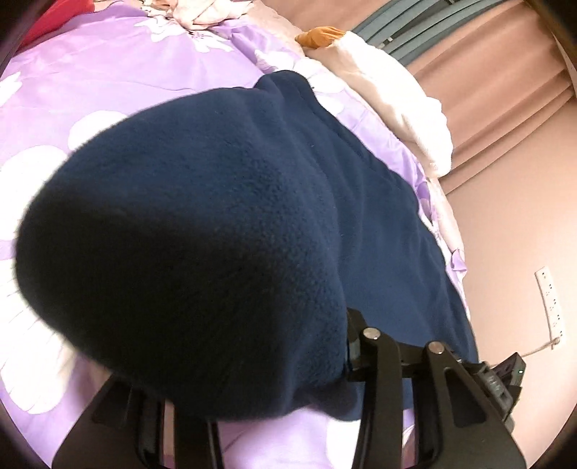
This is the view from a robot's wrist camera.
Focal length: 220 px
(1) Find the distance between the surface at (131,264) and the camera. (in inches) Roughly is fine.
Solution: about 2 inches
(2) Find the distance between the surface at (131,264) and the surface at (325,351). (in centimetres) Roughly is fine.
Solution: about 7 centimetres
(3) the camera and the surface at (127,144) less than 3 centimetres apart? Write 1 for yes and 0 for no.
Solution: 0
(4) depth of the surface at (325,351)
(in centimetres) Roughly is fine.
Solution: about 7 centimetres
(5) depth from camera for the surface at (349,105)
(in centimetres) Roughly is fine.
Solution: about 43 centimetres
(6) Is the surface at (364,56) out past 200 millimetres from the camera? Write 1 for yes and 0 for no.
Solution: 1
